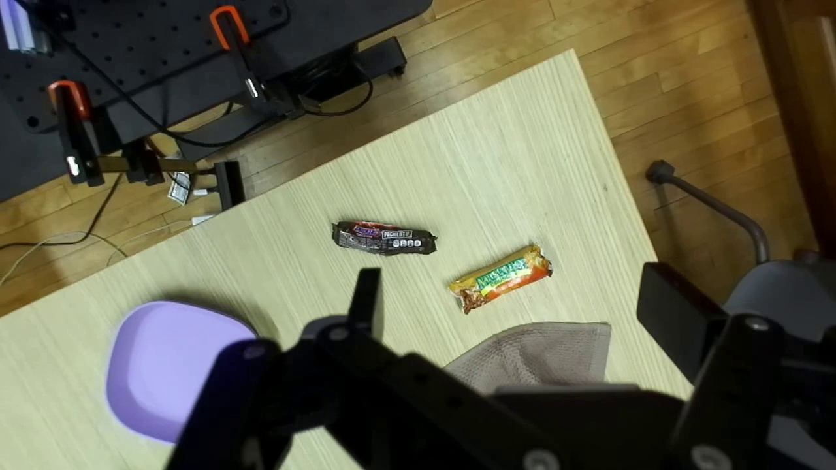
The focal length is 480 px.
A ruler laid along the Nature Valley bar at (502,279) would read about 5 in.
The distance separating the black perforated platform at (150,46) and the light wood table at (496,150) is roughly 16 in.
A straight line from the purple plate at (163,365) to the dark brown snack bar at (385,237) would be 13 in long.
